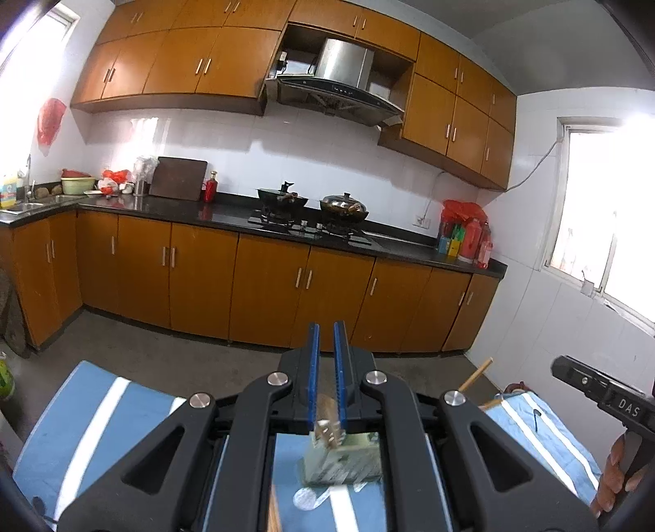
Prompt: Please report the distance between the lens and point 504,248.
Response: It's about 171cm away.

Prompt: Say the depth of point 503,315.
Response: Depth: 161cm.

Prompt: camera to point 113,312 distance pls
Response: It's roughly 119cm from the lens.

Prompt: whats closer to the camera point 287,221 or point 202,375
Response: Point 202,375.

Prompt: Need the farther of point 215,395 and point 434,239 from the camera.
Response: My answer is point 434,239.

